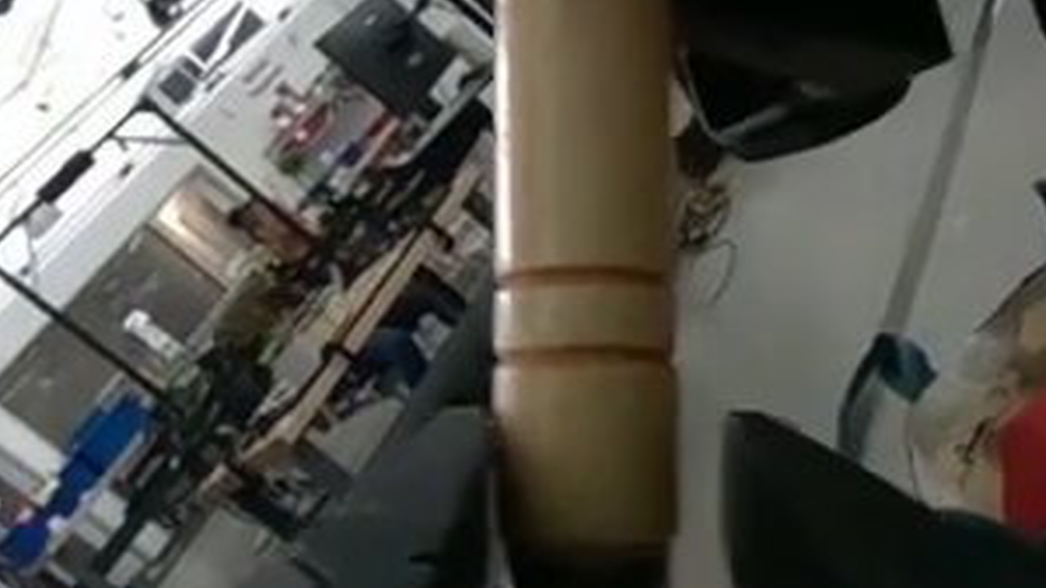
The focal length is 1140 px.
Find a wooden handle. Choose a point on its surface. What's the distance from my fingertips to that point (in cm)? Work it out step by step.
Where the fingertips would meet: pixel (632, 470), depth ≈ 11.0 cm
Wooden handle: pixel (585, 232), depth ≈ 10.0 cm
Forward = object depth − fingertip depth = 10.0 − 11.0 = -1.0 cm
Right of the fingertips ≈ -0.5 cm
Down from the fingertips ≈ -2.3 cm
Straight-line distance = √(forward² + right² + down²) = √((-1.0)² + (-0.5)² + (-2.3)²) = 2.6 cm
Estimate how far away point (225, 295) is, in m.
4.512
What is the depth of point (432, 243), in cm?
421.1
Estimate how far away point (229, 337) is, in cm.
422.2
